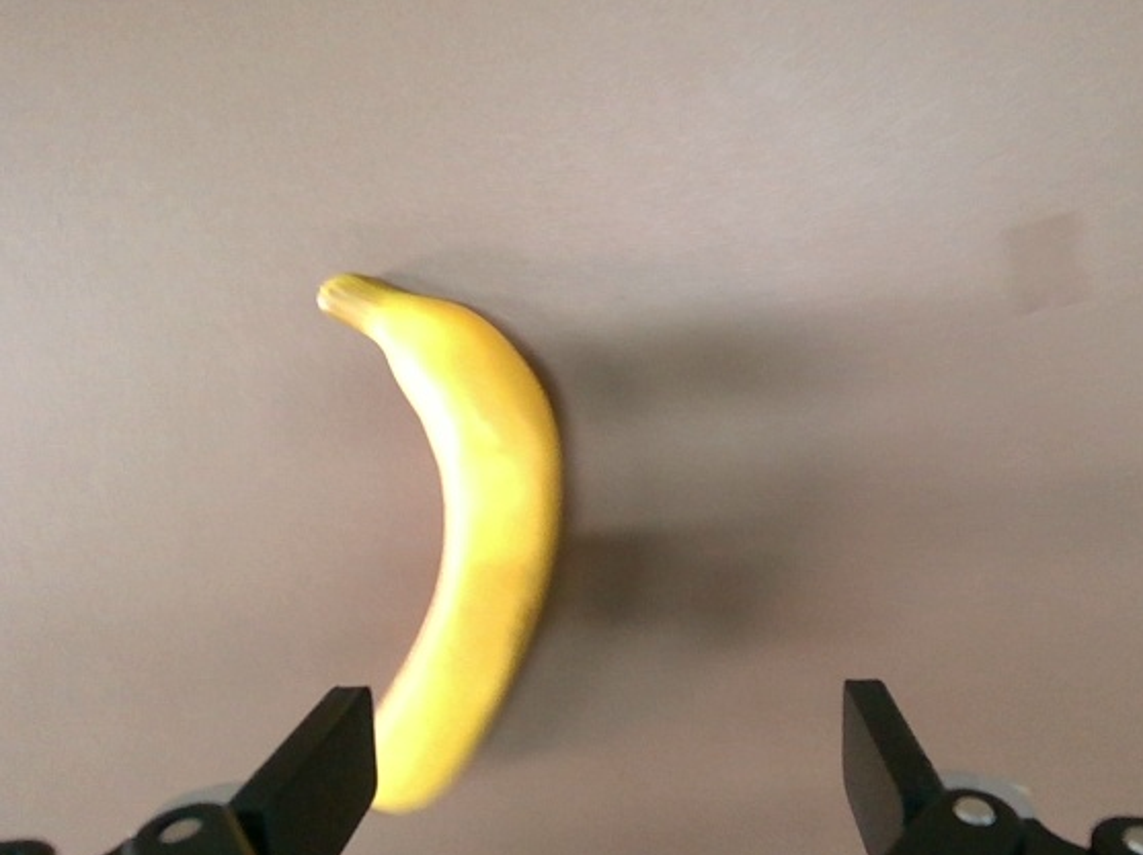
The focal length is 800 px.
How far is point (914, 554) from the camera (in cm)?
28.1
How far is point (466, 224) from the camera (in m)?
0.269
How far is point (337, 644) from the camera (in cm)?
30.2
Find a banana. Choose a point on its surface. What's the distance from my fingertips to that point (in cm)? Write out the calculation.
Where the fingertips would meet: pixel (613, 700), depth ≈ 16.4 cm
Banana: pixel (477, 396), depth ≈ 25.7 cm
Ahead = object depth − fingertip depth = 25.7 − 16.4 = 9.3 cm
Right of the fingertips ≈ -5.0 cm
Down from the fingertips ≈ -6.3 cm
Total distance = √(ahead² + right² + down²) = √(9.3² + (-5.0)² + (-6.3)²) = 12.3 cm
